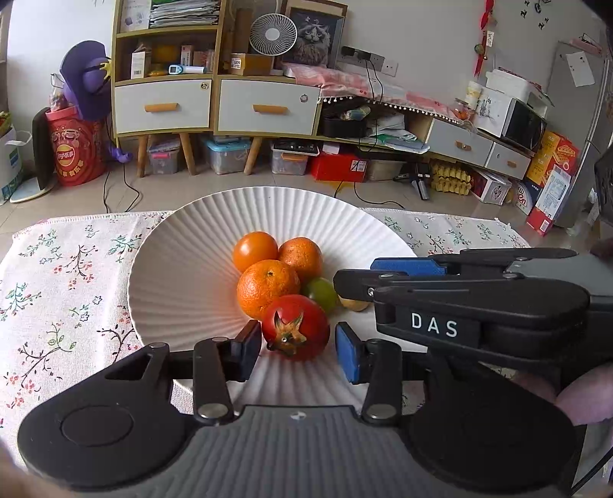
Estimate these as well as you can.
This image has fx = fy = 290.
Q1. The point at 244,221 — depth?
A1. ~9.6 in.

Q2. Give me the depth of the point at 431,118.
A2. ~41.6 in.

Q3. Please report the distance between the lens and the point at 71,226.
A3. ~9.5 in.

Q4. How far is it from the point at 185,295 over to the point at 431,118?
A4. ~50.7 in.

Q5. Can you measure the point at 525,272 to the point at 271,137?
A5. ~41.2 in.

Q6. Need to know how much deeper the point at 466,180 is than the point at 185,295.
A6. ~46.5 in.

Q7. Say the depth of the point at 525,272.
A7. ~4.1 in.

Q8. How far is the point at 271,137 from me, looking through this camera?
A8. ~39.7 in.

